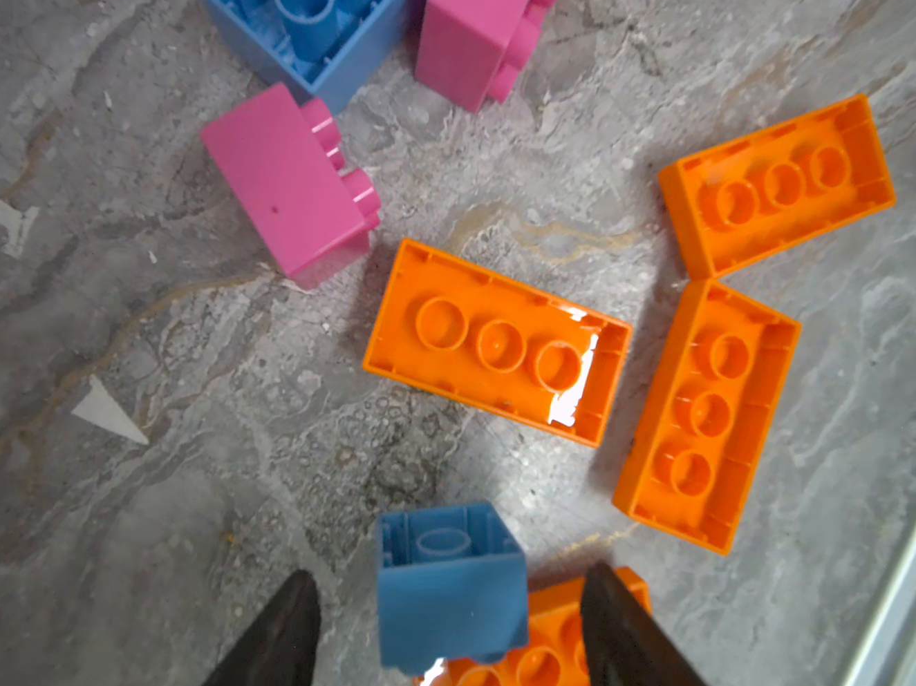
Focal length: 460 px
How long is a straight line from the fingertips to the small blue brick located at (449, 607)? The gap is 5 millimetres.
